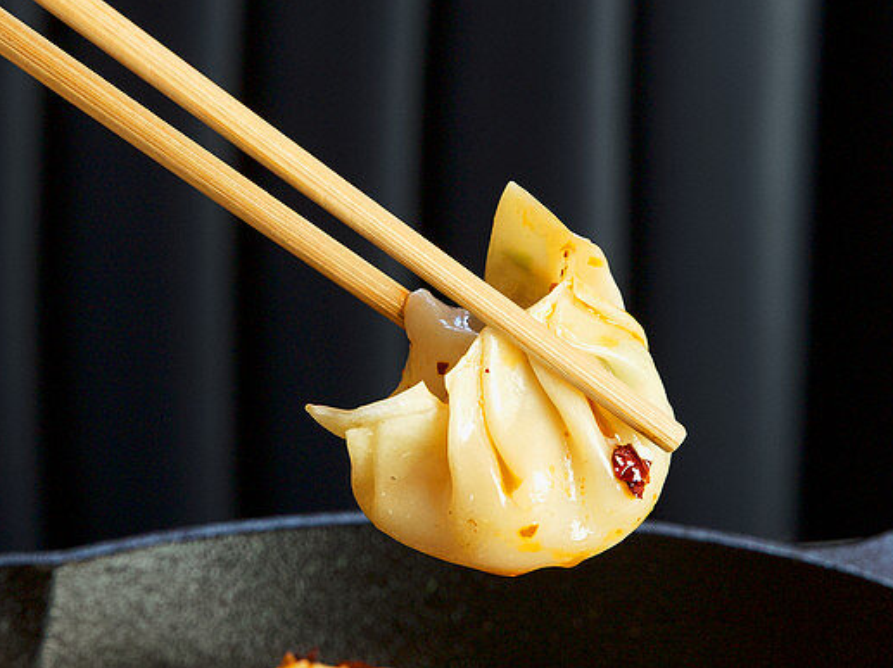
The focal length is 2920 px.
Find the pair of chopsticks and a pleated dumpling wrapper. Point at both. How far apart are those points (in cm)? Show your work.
Pair of chopsticks: pixel (223, 121), depth ≈ 36.4 cm
Pleated dumpling wrapper: pixel (510, 416), depth ≈ 41.3 cm
Offset in the image plane ≈ 5.2 cm
Depth offset = 41.3 − 36.4 = 4.9 cm
Straight-line distance = √(offset in the image plane² + depth offset²) = √(5.2² + 4.9²) = 7.1 cm
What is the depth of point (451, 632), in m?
0.52
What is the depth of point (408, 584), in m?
0.51
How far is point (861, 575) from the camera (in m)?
0.47
